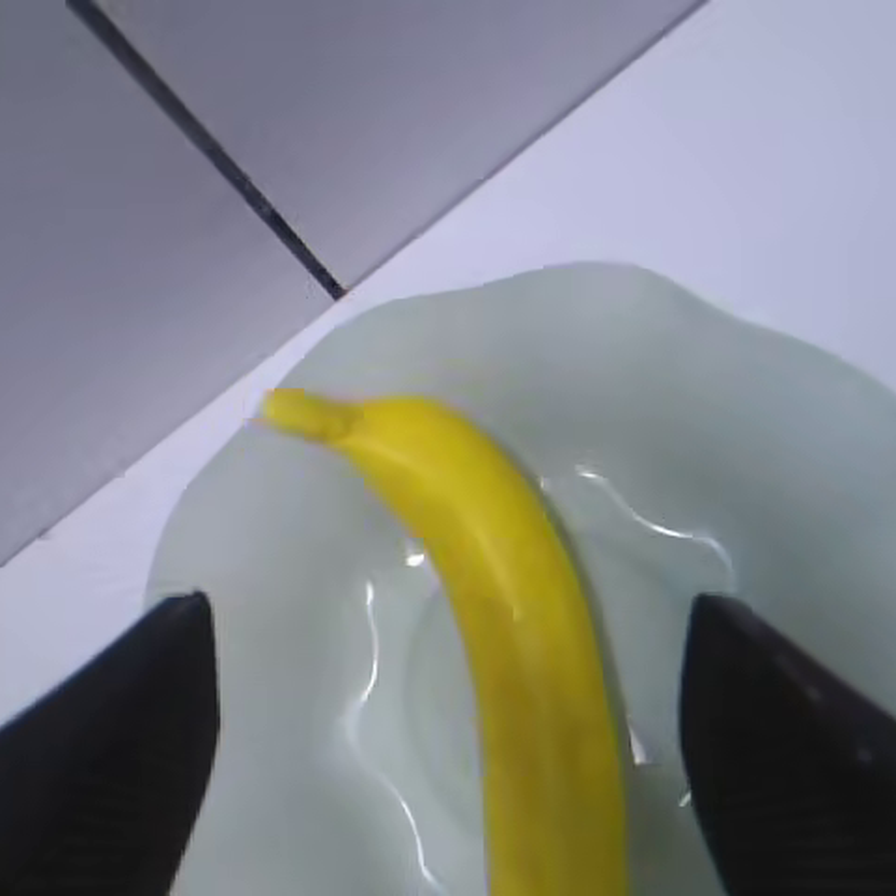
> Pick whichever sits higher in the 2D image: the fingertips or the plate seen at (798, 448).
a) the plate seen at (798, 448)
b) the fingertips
a
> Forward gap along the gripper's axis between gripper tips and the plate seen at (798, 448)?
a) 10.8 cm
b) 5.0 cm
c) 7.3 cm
a
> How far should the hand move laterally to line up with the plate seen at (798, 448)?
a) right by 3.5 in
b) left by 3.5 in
a
